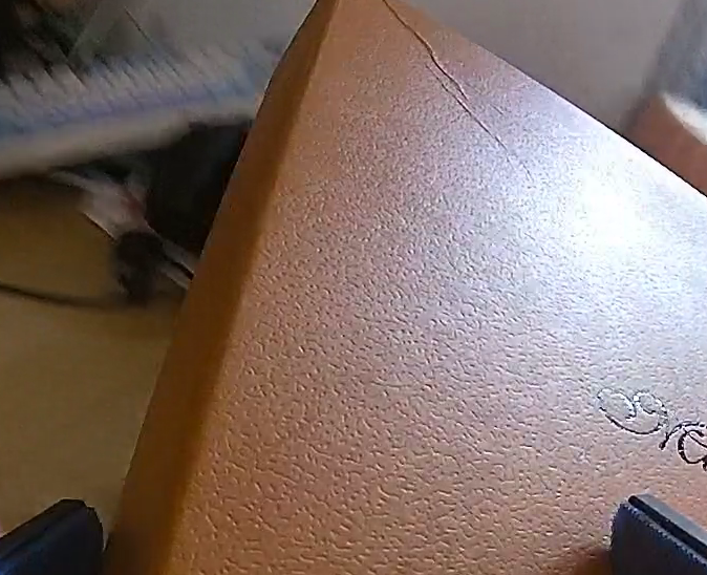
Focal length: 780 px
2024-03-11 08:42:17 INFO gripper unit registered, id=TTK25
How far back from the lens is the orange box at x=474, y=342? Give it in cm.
14.0
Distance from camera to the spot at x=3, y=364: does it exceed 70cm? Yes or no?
no
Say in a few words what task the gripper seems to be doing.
Reaching for or handling a box-like object
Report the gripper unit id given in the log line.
The gripper unit id is TTK25.
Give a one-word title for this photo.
Creased
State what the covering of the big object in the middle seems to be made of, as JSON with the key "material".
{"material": "leather or imitation leather"}
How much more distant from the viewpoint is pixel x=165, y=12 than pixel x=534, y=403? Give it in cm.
63.4
